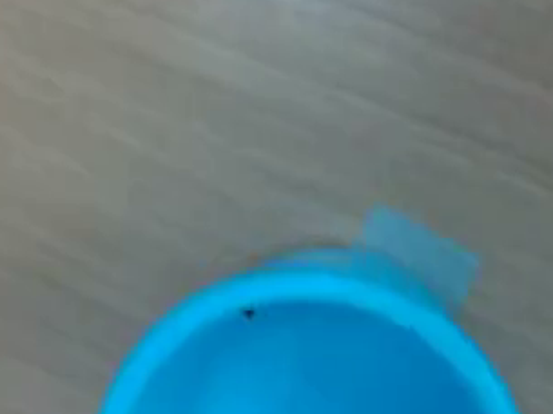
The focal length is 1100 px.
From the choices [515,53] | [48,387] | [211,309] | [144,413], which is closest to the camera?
[211,309]

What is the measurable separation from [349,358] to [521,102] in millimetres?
85

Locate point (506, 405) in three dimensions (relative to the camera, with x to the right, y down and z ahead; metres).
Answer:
(0.049, 0.043, 0.237)

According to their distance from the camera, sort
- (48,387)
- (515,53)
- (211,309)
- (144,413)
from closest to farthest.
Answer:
(211,309) < (144,413) < (515,53) < (48,387)

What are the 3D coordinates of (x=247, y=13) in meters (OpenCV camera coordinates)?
(-0.008, -0.053, 0.307)

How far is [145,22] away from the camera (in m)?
0.311

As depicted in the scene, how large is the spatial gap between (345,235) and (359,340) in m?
0.030

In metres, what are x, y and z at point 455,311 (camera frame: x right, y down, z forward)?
(0.051, 0.029, 0.312)

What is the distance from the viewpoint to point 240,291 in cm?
24.1

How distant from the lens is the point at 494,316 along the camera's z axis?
311 millimetres

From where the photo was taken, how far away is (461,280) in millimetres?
310

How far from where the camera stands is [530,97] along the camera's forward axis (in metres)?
0.301

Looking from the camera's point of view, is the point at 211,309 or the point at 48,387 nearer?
the point at 211,309

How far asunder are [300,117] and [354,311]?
0.056 metres

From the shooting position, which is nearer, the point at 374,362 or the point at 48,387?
the point at 374,362

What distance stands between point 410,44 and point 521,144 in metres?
0.040

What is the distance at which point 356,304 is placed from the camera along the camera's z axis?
239mm

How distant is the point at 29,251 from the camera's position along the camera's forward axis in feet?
1.066

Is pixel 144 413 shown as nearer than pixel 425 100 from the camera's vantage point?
Yes

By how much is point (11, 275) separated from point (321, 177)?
0.317 feet

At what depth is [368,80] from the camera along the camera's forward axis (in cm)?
30.6

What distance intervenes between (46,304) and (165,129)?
6.4 centimetres

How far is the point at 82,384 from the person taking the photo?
0.329 m
